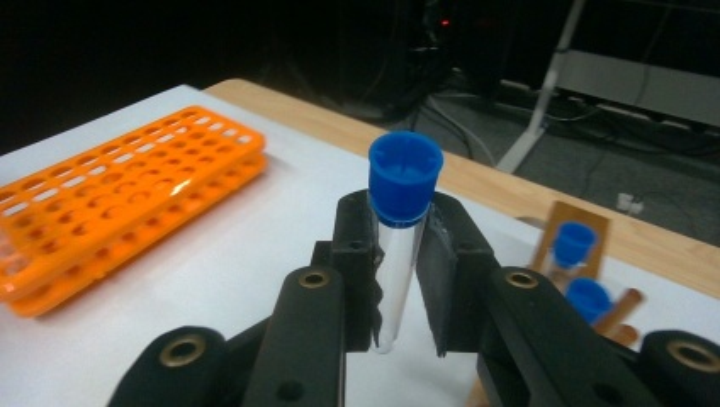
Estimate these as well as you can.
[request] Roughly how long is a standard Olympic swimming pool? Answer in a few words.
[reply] 50 metres
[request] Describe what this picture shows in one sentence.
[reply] A robot gripper holds a capped tube above a white-covered table, with a plastic rack full of holes on the left and more capped tubes in a wooden rack on the right.
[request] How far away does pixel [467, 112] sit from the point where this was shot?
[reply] 1.84 m
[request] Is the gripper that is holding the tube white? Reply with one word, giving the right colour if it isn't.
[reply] Black
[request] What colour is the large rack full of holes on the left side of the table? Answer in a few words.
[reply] Bright orange
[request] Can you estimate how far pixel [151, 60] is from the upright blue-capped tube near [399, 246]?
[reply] 1.35 m
